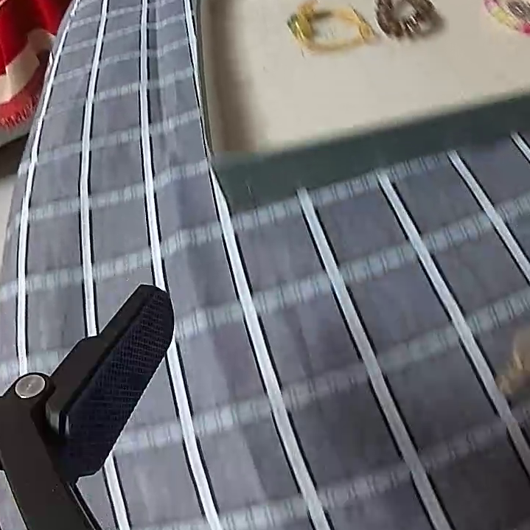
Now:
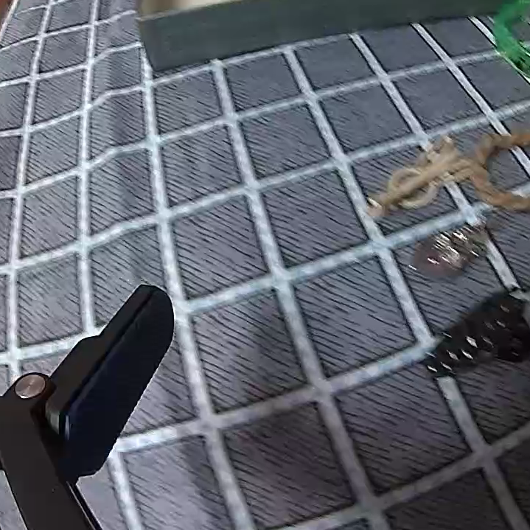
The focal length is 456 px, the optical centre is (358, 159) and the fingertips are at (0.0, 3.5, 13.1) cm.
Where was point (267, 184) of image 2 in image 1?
[389, 362]
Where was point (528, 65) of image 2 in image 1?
out of view
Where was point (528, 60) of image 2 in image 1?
out of view
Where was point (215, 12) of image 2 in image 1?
[304, 151]
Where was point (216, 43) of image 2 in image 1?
[303, 178]
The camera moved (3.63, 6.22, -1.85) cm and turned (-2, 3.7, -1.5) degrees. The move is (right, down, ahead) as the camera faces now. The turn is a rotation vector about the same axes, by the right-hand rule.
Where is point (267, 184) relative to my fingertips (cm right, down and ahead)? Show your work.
Same point in image 1: (389, 362)
Lens distortion: too large to triangulate
Estimated depth ≈ 18.5 cm
Right of the camera = (x − centre x) × depth ÷ focal length = (267 − 358) × 18.5 ÷ 456 = -3.7 cm
Down from the camera = (y − centre y) × depth ÷ focal length = (184 − 159) × 18.5 ÷ 456 = 1.0 cm
Offset = (right, down, depth) − fingertips = (-3.7, 1.0, 18.5) − (0.0, 3.5, 13.1) = (-3.7, -2.5, 5.4) cm
Would the fingertips close on that exact spot? no
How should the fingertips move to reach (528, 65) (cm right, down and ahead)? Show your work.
Same point in image 1: out of view, so can't triangulate
Estimated depth ≈ 23.0 cm
Right of the camera ≈ 9.2 cm
Down from the camera ≈ -5.1 cm
Offset = (right, down, depth) − fingertips = (9.2, -5.1, 23.0) − (0.0, 3.5, 13.1) = (9.2, -8.6, 9.9) cm
Would the fingertips close on that exact spot? no
